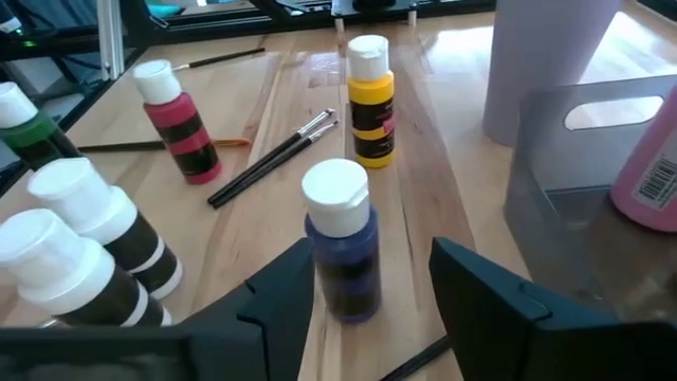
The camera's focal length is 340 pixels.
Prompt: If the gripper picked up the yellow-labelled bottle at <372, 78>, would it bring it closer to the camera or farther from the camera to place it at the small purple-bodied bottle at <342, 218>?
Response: closer

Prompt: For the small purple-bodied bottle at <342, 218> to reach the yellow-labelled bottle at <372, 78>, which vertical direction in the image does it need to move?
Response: up

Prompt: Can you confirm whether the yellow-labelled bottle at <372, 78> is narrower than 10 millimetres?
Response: no

